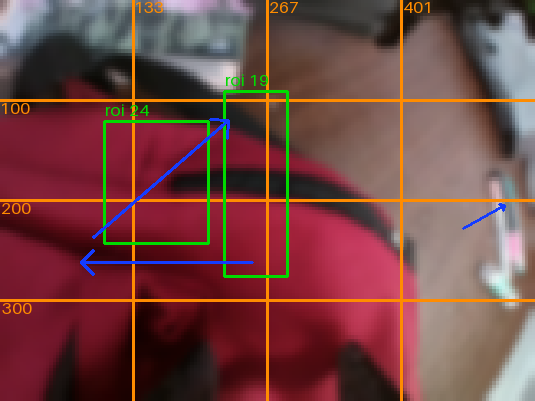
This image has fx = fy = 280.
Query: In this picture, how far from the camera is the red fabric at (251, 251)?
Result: 8.9 centimetres
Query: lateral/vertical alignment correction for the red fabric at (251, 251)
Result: left by 0.9 centimetres, up by 3.8 centimetres
